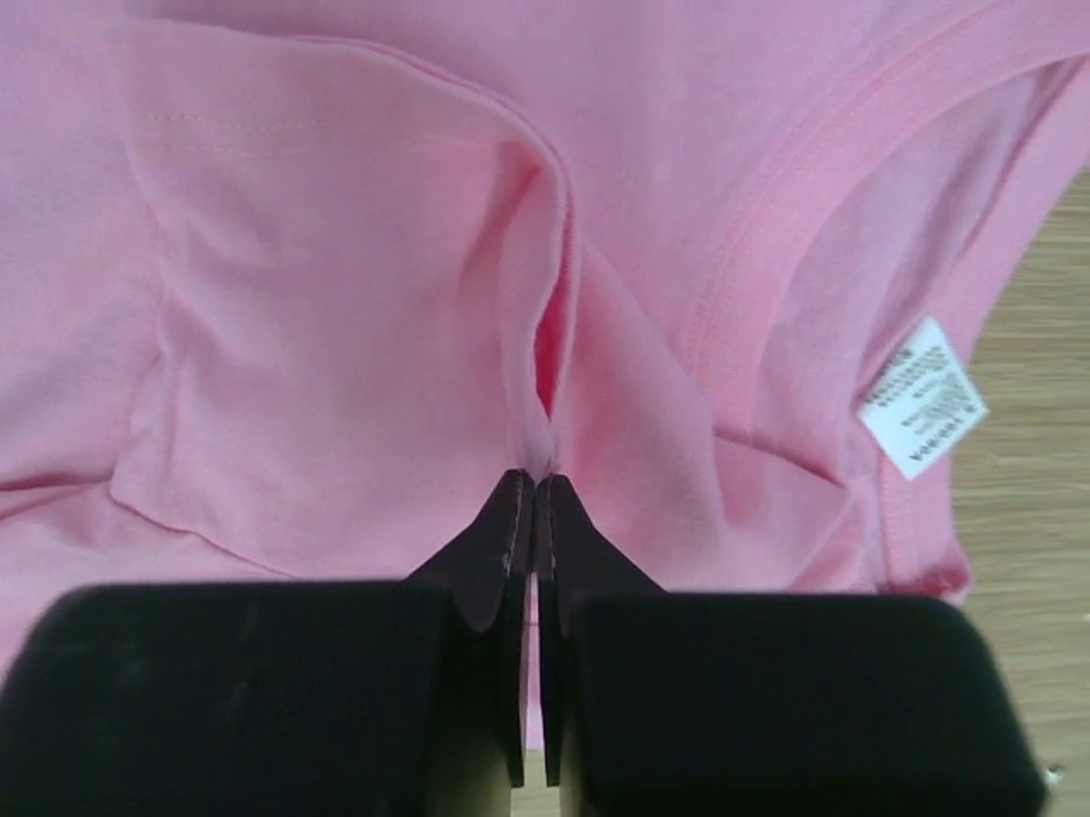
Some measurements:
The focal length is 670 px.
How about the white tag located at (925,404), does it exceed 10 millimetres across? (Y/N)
Y
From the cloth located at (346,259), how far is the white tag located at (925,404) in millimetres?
160
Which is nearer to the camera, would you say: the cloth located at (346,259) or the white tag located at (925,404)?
cloth
